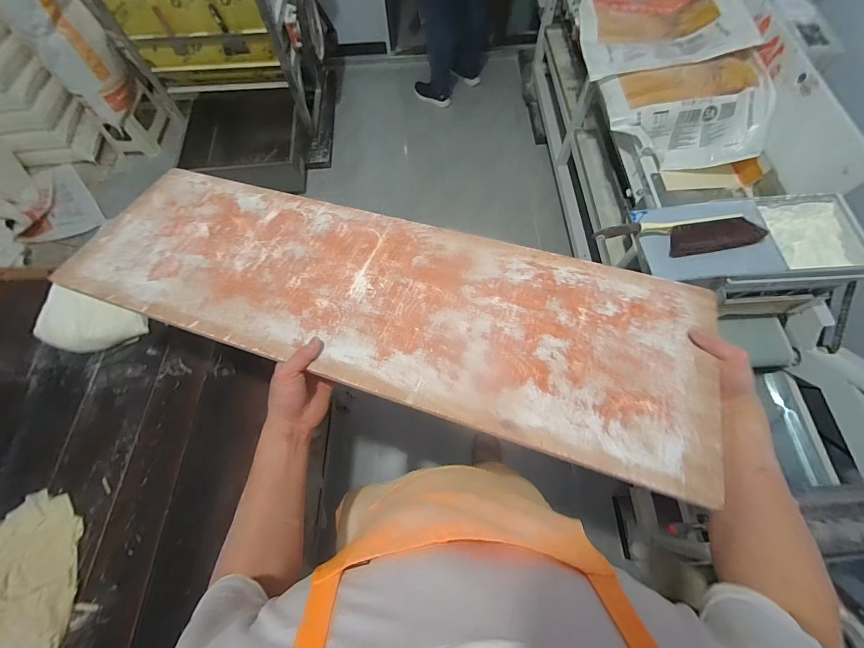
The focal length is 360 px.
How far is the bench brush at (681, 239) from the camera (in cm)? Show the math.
Edge pixels: (595, 239), (761, 227)
True size across the line of sight: about 38.5 cm
Size in pixels = sqrt((761 - 595)^2 + (239 - 227)^2) = 166 px
Depth = focal length * true size / size in pixels = 360 * 38.5 / 166 = 83.5 cm
